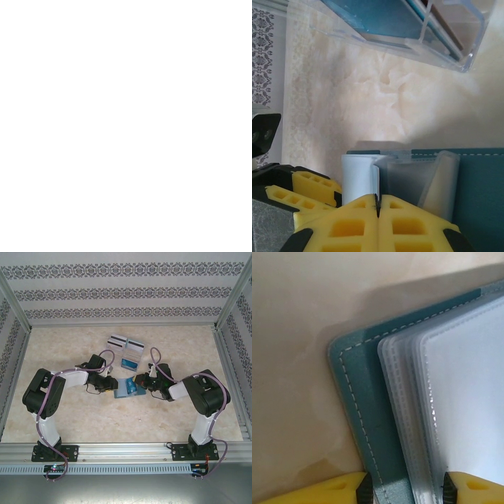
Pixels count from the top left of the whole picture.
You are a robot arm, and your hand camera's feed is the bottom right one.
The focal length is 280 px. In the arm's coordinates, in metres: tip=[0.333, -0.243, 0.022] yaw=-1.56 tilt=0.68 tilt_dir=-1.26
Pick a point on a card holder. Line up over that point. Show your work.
Card holder: at (359, 422)
Where the gripper would land: (406, 484)
Error right in the image ≈ -0.014 m
Error up in the image ≈ 0.024 m
Image right, in the arm's axes = (cos(yaw), sin(yaw)) = (cos(-1.56), sin(-1.56)) = (0.011, -1.000)
Image up, in the arm's axes = (-sin(yaw), cos(yaw)) = (1.000, 0.011)
Move = error right * image right + error up * image up = -0.014 * (0.011, -1.000) + 0.024 * (1.000, 0.011) = (0.024, 0.014) m
New position = tip + move = (0.333, -0.243) + (0.024, 0.014) = (0.357, -0.229) m
Length of the move = sqrt(0.024^2 + 0.014^2) = 0.028 m
Lined up already (within 0.02 m)? 0.028 >= 0.02, so no
